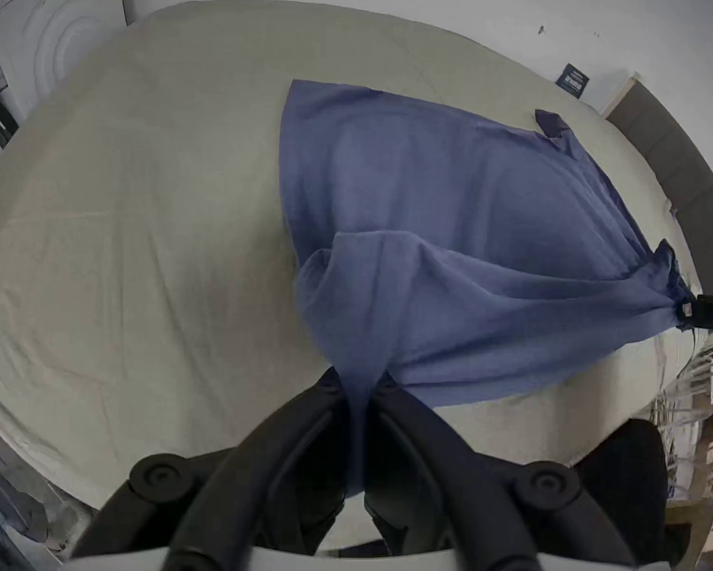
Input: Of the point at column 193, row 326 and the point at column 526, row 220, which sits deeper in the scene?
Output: the point at column 526, row 220
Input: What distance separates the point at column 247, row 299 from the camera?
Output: 18.6 cm
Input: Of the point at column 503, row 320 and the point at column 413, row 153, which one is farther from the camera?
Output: the point at column 413, row 153
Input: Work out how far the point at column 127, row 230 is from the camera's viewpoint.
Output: 17.8 cm
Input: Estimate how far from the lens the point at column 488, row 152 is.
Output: 29.7 cm
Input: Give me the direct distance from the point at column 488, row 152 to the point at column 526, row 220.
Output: 10.5 cm
